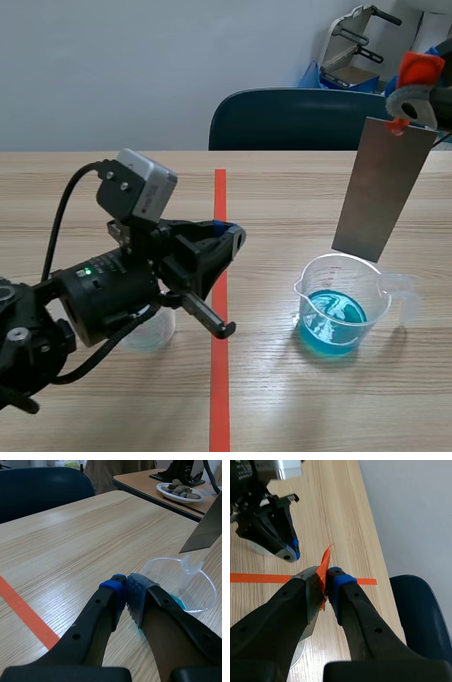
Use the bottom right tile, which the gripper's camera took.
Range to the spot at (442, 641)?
Roughly 54.2 centimetres
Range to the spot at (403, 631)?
Roughly 58.9 centimetres
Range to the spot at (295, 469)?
Roughly 20.7 centimetres
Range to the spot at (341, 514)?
Roughly 60.7 centimetres
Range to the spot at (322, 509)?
Roughly 56.7 centimetres
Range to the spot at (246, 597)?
Roughly 36.2 centimetres
